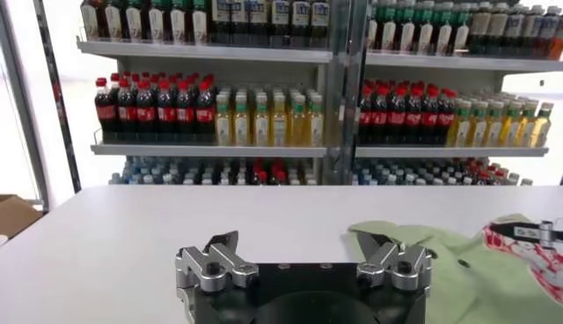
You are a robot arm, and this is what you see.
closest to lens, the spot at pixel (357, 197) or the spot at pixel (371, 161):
the spot at pixel (357, 197)
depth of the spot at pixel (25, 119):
63 inches
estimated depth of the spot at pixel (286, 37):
42 inches
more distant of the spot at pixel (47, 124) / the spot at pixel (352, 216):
the spot at pixel (47, 124)
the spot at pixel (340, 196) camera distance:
23 inches
